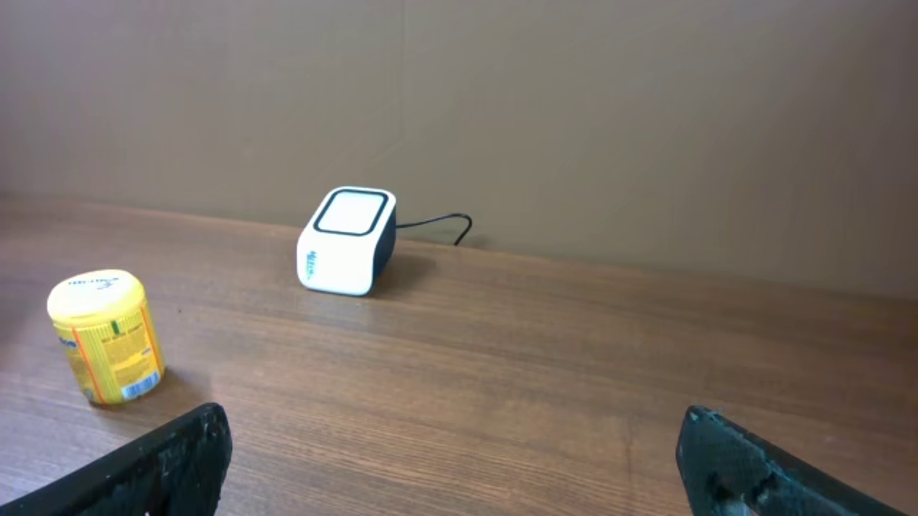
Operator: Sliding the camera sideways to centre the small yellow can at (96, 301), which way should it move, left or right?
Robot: left
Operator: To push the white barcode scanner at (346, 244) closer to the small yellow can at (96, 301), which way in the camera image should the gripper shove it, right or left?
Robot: left
